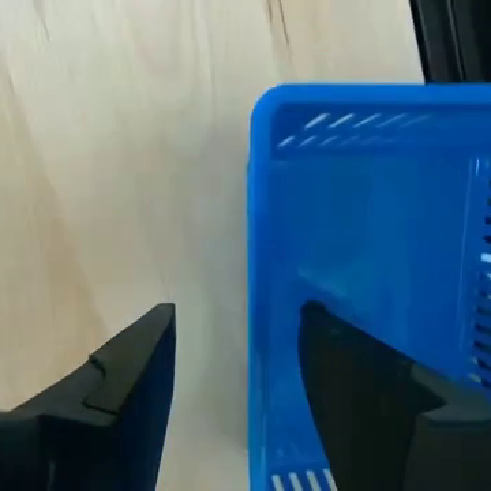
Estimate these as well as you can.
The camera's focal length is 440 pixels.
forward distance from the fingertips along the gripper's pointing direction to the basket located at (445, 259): 7.5 cm
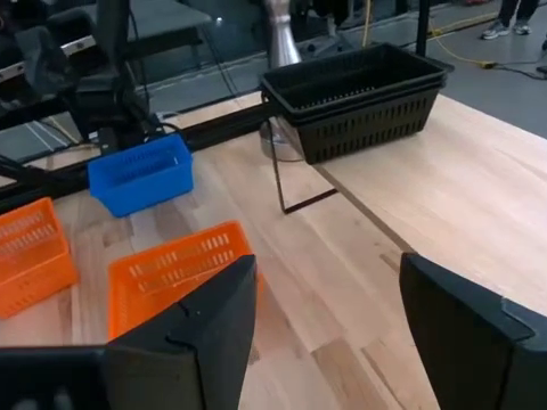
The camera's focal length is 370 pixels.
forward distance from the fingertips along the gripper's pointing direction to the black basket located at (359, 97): 23.7 cm
